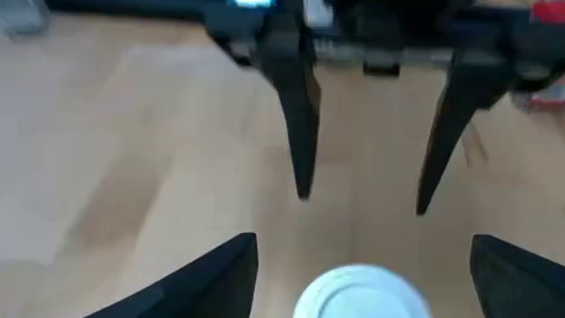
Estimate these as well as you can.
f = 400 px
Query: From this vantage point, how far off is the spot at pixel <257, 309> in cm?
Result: Around 23.2cm.
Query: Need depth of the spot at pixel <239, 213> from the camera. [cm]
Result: About 28.2cm.
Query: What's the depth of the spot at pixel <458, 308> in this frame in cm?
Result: 22.7cm, roughly.
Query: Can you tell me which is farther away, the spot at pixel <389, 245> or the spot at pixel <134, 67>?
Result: The spot at pixel <134, 67> is more distant.
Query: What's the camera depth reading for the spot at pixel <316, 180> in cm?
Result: It's about 30.3cm away.
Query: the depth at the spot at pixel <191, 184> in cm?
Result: About 30.3cm from the camera.
